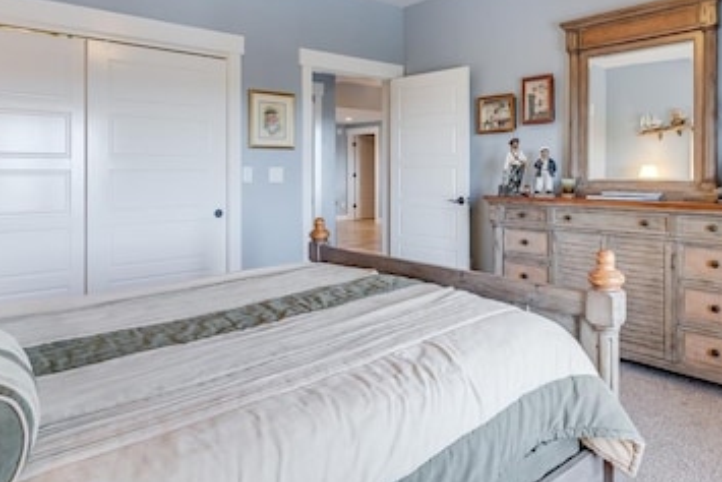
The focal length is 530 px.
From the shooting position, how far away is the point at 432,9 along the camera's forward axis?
4.49m

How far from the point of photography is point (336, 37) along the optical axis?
14.1 ft

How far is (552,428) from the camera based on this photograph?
1.47 m

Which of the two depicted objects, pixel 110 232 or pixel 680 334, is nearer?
pixel 680 334

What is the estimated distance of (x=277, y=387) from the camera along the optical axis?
47.3 inches

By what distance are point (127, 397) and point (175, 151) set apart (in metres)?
2.77

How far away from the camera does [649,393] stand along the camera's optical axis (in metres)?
2.75

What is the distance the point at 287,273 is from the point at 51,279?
5.85 feet

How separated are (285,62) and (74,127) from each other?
5.02 ft

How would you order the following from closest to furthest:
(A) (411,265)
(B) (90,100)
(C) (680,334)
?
(A) (411,265)
(C) (680,334)
(B) (90,100)

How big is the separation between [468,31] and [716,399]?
3.15 meters

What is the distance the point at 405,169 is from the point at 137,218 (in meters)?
2.19

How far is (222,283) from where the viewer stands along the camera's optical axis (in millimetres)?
2266

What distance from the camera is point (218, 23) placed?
3.72 m

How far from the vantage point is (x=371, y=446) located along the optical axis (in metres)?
1.12

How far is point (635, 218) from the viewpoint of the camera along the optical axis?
287cm

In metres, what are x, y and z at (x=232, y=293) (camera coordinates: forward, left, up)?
(2.08, 0.47, -0.18)

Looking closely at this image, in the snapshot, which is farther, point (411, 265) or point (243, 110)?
point (243, 110)

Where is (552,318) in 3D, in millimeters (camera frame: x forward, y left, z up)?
(1788, -656, -253)

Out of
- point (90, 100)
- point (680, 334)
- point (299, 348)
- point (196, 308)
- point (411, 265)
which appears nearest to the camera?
point (299, 348)

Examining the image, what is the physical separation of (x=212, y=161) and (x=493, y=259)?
217cm

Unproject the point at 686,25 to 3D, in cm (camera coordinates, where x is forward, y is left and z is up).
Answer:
(286, -195, 129)

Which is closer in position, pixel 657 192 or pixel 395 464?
pixel 395 464
